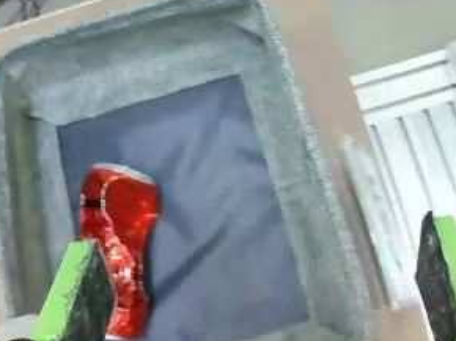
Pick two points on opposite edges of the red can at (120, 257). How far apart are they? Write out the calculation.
Real size ≈ 12.4 cm
Endpoints: (120, 165), (120, 338)
Size in the image = 338 - 165 = 173 px
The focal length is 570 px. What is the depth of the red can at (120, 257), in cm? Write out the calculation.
Depth = focal length * real size / size in the image = 570 * 12.4 / 173 = 40.9 cm
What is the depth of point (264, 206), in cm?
41.5
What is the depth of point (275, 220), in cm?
40.9
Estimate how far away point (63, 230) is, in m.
0.44
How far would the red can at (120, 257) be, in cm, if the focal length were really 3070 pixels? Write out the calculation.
Depth = focal length * real size / size in the image = 3070 * 12.4 / 173 = 220.0 cm
